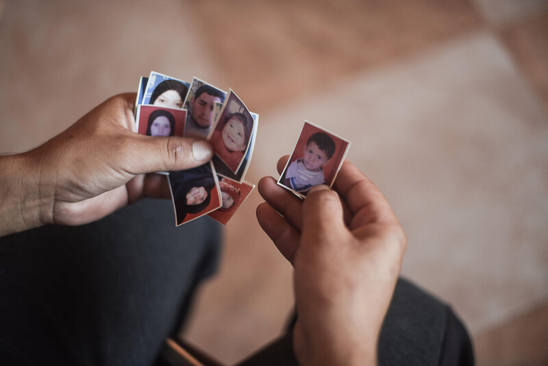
**will need to grip the photo of woman in headscarf near (194, 192), how wide is it
[A] 0.9cm
[B] 0.4cm
[C] 3.4cm
[D] 1.7cm**
[C] 3.4cm

**For a two-finger grasp, how wide is the fan of photos?
[A] 2.2cm
[B] 7.2cm
[C] 4.0cm**
[B] 7.2cm

**How wide does the hand have to open to take the photo with red background near (332, 160)?
[A] 2.3cm
[B] 8.9cm
[C] 3.7cm
[D] 5.7cm**
[C] 3.7cm

**Give me the direct distance from the photo of woman in headscarf near (194, 192) to the small portrait photo near (233, 132).
[A] 4.7cm
[B] 2.6cm**
[A] 4.7cm

**Tell me the actual length of the small portrait photo near (233, 132).
[A] 4.6cm
[B] 6.8cm**
[A] 4.6cm

